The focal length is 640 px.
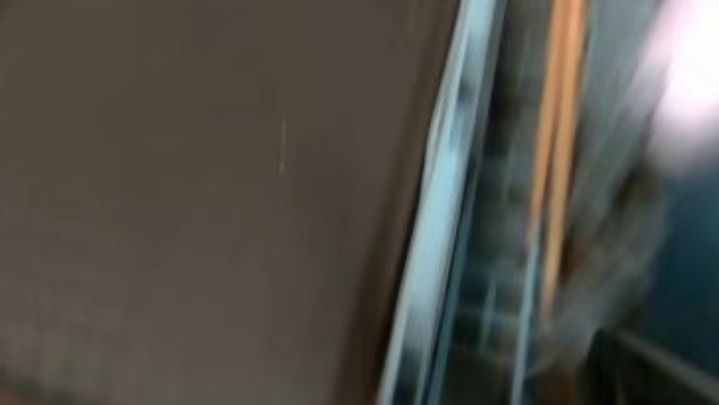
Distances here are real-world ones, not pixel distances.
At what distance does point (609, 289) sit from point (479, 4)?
126mm

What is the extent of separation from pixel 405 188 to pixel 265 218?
6.6 centimetres

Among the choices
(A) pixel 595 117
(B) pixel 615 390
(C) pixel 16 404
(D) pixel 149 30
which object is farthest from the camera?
(D) pixel 149 30

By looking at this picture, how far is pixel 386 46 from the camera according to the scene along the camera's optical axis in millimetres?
346

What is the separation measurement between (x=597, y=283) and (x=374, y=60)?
15.2 centimetres

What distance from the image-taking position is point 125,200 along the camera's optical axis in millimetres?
302

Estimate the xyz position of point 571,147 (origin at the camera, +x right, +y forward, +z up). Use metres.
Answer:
(0.089, 0.291, 0.024)

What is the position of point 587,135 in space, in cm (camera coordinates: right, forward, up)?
(9.8, 29.8, 3.0)

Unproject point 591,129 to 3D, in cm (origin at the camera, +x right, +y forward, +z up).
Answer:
(10.0, 30.0, 3.3)

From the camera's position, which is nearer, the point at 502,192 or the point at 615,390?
the point at 615,390

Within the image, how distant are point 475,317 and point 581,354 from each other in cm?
4.0

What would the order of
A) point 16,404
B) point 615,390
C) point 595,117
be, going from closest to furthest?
point 615,390 < point 16,404 < point 595,117

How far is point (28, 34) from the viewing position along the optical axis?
14.04 inches

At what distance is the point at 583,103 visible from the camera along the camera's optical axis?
302 millimetres

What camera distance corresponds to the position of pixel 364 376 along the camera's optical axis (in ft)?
0.86

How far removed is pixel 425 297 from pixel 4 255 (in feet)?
0.67

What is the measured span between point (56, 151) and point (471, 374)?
22.6 cm

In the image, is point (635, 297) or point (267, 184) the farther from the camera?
point (267, 184)

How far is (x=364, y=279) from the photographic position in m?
0.28

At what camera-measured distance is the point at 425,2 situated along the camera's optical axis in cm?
36.2

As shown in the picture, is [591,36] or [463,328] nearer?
[463,328]

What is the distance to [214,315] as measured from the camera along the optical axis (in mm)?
275

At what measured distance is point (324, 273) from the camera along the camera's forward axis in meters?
0.28
